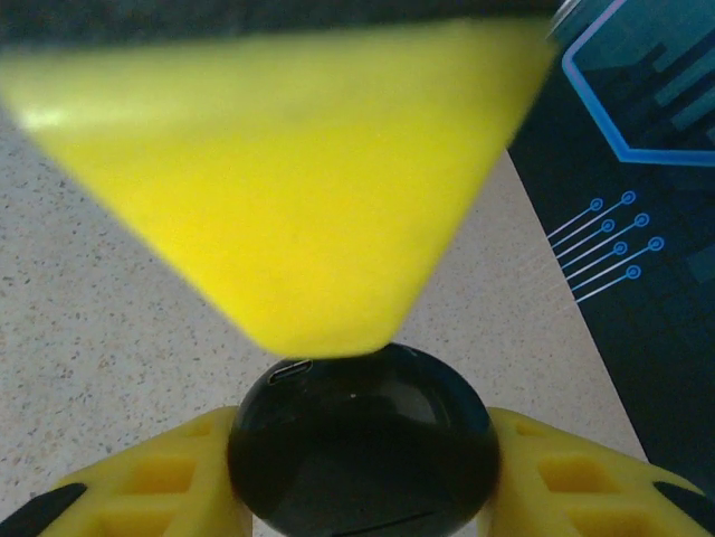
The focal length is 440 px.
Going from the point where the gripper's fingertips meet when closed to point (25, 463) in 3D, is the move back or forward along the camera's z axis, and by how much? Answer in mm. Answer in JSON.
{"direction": "forward", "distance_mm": 147}

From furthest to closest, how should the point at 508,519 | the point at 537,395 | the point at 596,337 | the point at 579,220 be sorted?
the point at 579,220 > the point at 596,337 > the point at 537,395 > the point at 508,519

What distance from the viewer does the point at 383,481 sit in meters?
0.07

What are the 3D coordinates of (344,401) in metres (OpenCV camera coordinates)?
(-0.002, 0.020, 0.067)

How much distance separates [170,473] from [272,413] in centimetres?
2.0

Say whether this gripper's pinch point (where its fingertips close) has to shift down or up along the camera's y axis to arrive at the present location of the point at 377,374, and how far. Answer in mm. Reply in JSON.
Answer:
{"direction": "up", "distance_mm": 18}

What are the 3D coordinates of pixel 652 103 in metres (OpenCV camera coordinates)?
(0.382, -0.220, 0.563)

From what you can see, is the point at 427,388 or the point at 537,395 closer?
the point at 427,388

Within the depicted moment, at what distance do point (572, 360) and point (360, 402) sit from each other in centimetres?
55.2

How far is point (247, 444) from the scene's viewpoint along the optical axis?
74mm

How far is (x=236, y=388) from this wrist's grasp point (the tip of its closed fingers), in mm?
248

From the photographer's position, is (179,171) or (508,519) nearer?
(179,171)

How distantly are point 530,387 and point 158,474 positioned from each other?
0.47 m

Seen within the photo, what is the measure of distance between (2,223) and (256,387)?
1.048 ft

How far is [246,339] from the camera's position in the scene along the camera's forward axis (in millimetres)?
342

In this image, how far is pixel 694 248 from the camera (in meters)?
0.51

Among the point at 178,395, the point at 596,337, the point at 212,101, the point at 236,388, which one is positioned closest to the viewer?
the point at 212,101

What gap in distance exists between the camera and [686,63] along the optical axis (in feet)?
1.75

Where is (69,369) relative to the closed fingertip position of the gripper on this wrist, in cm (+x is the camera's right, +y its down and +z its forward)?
(-18.4, 2.6, 18.0)

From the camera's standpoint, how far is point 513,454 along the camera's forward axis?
0.07m

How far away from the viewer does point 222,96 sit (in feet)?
0.12

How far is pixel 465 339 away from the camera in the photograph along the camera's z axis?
0.47m

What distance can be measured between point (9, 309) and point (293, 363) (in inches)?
11.33

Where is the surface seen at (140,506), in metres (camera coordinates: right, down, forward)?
(-0.029, 0.031, 0.058)

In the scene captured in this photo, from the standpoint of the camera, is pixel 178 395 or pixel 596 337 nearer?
pixel 178 395

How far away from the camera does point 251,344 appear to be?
344 millimetres

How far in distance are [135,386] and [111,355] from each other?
0.03 metres
